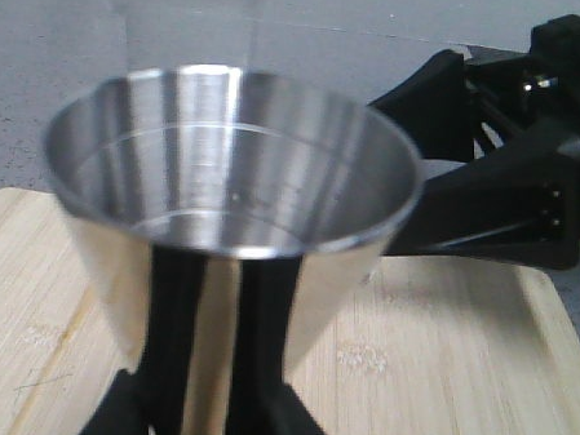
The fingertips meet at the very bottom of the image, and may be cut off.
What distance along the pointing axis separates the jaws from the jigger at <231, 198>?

~0.010 meters

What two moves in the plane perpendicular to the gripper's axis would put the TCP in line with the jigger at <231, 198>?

0.006 meters right and 0.039 meters up

